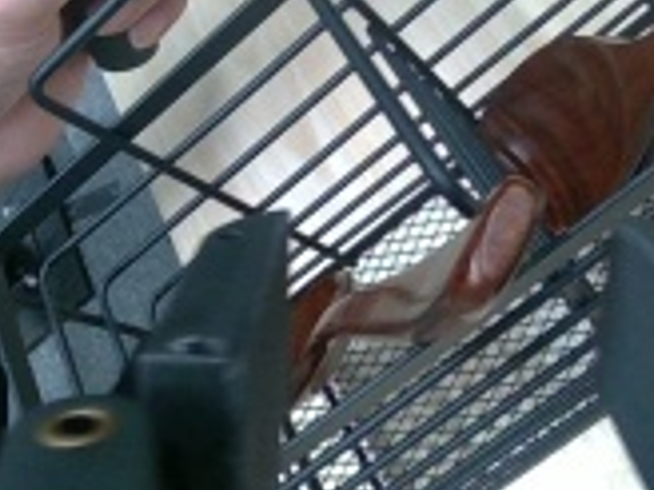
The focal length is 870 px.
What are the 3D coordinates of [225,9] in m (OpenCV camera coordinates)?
(-0.042, -0.097, 0.357)

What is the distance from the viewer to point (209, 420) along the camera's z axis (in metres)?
0.07

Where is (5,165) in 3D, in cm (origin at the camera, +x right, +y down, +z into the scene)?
(-10.5, -2.6, 28.7)

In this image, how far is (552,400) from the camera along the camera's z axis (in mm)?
216

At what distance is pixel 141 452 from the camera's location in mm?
68

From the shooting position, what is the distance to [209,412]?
7.4cm

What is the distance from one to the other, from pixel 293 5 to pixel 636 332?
0.27 meters

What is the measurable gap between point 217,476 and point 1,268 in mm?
129

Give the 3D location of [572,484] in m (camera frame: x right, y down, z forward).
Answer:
(0.068, 0.066, 0.239)

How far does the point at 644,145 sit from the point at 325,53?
0.17 metres

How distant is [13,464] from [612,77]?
14.1 centimetres

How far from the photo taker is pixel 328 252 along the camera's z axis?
27.9cm

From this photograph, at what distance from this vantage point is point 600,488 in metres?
0.23

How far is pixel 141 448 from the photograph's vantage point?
69 millimetres

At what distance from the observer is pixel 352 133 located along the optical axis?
0.936ft

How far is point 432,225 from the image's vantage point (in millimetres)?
279

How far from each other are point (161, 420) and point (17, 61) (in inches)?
7.84

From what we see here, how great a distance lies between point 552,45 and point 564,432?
0.09 meters
